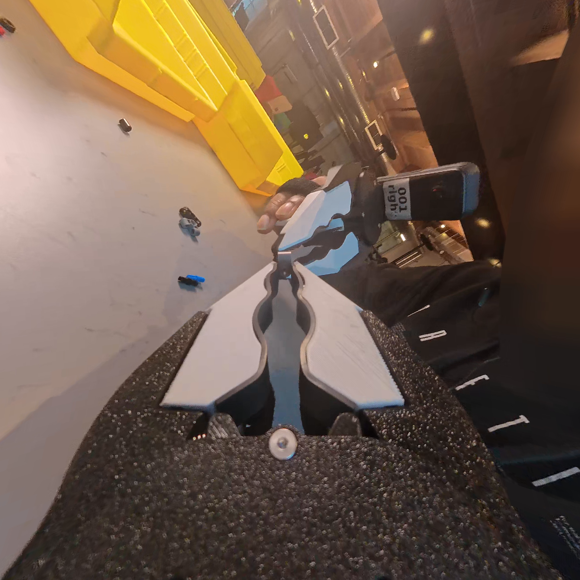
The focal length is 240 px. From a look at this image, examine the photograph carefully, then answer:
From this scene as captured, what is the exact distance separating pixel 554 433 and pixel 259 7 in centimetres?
611.5

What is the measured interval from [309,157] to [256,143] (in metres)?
4.978

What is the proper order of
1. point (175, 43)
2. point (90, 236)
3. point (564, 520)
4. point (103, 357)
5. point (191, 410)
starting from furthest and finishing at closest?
point (175, 43)
point (564, 520)
point (90, 236)
point (103, 357)
point (191, 410)

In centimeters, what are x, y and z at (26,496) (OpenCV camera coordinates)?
(-8.6, 6.7, 7.9)

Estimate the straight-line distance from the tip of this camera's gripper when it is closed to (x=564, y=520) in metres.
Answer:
0.263

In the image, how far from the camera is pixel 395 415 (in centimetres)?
6.2

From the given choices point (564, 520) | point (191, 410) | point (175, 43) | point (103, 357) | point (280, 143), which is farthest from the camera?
point (280, 143)

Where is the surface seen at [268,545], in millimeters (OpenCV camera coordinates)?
(-4, 41, 39)

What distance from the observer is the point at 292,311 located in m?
0.349

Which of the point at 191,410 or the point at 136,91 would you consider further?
the point at 136,91

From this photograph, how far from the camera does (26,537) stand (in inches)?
2.97

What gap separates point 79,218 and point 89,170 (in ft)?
0.171

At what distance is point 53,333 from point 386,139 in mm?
4541

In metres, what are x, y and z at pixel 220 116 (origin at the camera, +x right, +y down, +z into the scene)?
(-0.115, -0.288, 0.405)

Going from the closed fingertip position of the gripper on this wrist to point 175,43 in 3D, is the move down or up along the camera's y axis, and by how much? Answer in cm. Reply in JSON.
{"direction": "up", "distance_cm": 36.0}

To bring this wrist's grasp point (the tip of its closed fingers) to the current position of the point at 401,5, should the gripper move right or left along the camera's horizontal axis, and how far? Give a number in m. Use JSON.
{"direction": "right", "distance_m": 1.330}

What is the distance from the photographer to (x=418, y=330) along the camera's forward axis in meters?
0.336

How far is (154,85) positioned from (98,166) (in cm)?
16.9

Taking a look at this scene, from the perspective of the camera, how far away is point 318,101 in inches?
188.76

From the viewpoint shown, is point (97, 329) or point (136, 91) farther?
point (136, 91)

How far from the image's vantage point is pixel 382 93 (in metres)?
4.892

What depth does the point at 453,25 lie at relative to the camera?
108.03 inches

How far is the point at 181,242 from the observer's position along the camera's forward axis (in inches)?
8.57

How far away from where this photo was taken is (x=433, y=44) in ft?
9.798

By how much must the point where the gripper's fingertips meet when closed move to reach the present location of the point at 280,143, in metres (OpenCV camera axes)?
(-0.023, -0.333, 0.426)

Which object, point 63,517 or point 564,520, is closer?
point 63,517

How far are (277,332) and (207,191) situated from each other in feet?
0.676
